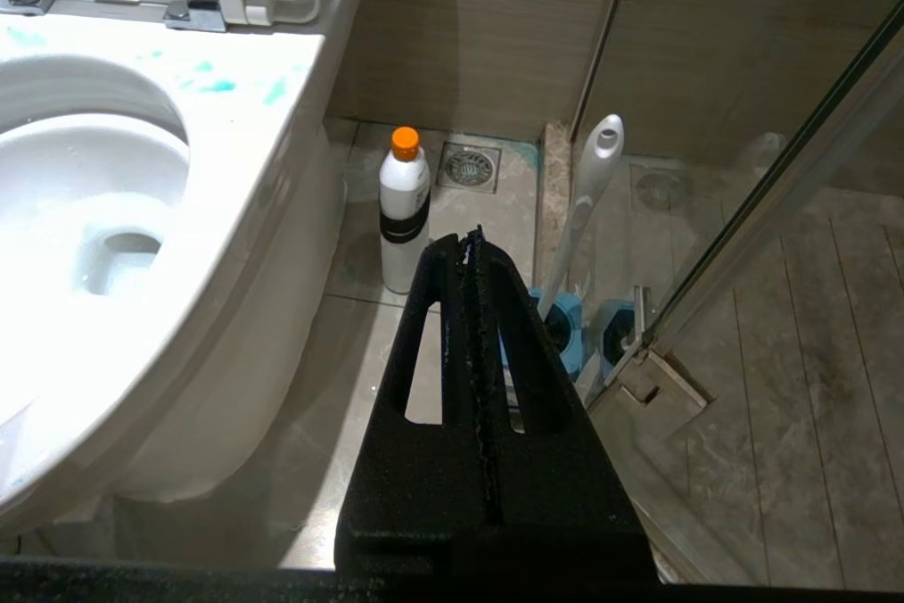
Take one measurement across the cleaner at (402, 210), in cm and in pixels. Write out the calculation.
Physical span ≈ 6.1 cm
Opposite edges: (380, 210), (429, 210)
Span in pixels = 429 - 380 = 49 px
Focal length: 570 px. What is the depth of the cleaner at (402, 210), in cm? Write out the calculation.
Distance = focal length * physical span / span in pixels = 570 * 6.1 / 49 = 71.0 cm
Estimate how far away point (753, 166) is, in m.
0.301
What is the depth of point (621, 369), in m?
0.466
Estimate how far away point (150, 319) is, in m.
0.364
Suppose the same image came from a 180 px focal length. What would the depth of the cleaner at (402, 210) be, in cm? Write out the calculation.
Distance = focal length * physical span / span in pixels = 180 * 6.1 / 49 = 22.4 cm
